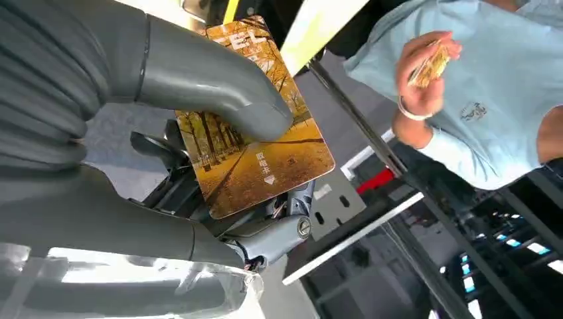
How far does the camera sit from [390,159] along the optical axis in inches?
47.96

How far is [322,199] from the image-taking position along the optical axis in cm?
98.2

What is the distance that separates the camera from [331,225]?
926 mm
